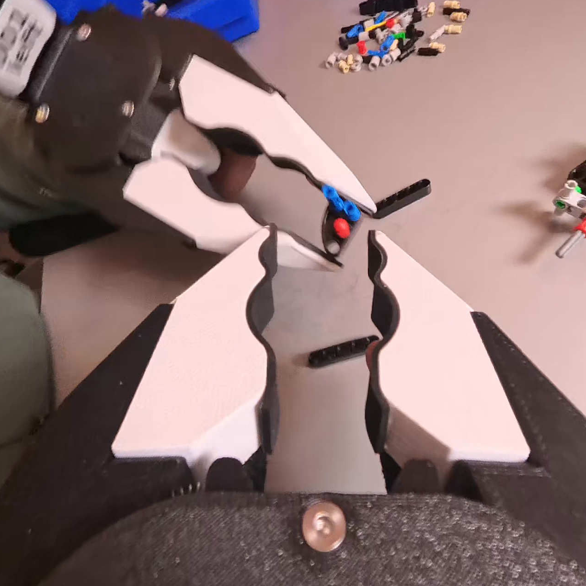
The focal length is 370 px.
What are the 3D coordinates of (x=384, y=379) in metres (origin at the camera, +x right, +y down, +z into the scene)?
(0.019, 0.017, 0.075)

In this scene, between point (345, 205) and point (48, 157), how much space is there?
0.451 feet

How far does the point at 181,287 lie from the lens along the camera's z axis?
0.271m

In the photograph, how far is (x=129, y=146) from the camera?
0.552ft

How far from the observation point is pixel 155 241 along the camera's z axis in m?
0.305

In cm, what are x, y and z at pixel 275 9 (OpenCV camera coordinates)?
(-1.9, -32.3, 40.0)

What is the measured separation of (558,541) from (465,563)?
0.052ft

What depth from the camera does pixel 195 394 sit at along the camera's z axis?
0.075 m

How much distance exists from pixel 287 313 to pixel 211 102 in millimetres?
121

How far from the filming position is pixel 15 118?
0.910ft

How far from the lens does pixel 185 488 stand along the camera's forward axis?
0.065 meters

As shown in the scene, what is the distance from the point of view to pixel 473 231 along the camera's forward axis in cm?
19.9

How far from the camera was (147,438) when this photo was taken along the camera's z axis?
0.069m

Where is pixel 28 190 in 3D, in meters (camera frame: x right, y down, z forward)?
(-0.203, -0.082, 0.303)

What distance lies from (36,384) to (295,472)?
0.616ft

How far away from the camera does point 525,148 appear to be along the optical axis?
206 millimetres
